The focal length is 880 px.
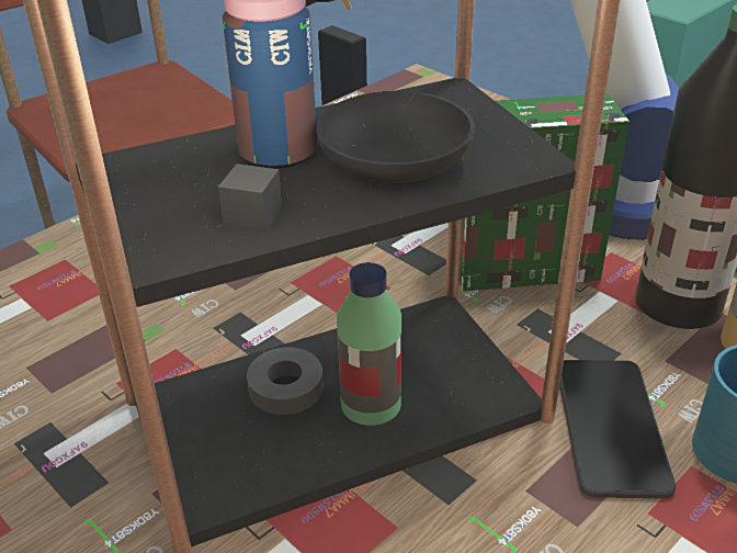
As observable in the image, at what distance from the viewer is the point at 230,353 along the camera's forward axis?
86.7 centimetres

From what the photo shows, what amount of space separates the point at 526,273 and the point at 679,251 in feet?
0.527

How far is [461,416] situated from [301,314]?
0.223 metres

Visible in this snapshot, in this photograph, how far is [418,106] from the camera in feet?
2.208

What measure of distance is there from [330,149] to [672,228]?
390 millimetres

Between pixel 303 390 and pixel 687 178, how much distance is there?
15.55 inches

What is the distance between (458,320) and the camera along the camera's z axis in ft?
2.882

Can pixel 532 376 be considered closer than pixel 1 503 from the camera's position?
No

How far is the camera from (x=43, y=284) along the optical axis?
0.963 meters

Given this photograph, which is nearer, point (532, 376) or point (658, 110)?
point (532, 376)

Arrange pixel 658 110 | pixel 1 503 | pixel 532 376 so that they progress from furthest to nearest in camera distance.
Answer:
pixel 658 110 > pixel 532 376 > pixel 1 503

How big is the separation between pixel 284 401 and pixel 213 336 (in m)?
0.154

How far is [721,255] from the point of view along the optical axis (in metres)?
0.831

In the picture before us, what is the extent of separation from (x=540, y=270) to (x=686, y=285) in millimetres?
149

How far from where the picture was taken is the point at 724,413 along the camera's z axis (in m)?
0.702

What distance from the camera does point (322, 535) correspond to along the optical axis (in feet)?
2.275

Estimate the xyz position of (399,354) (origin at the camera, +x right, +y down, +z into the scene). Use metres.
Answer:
(0.026, 0.066, 0.741)

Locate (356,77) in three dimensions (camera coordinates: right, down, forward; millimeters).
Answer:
(-33, -559, 2460)

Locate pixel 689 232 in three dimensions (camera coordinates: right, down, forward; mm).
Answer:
(299, -41, 821)

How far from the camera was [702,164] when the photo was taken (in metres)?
0.779

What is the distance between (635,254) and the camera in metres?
0.989

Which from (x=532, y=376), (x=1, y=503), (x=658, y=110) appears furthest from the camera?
(x=658, y=110)
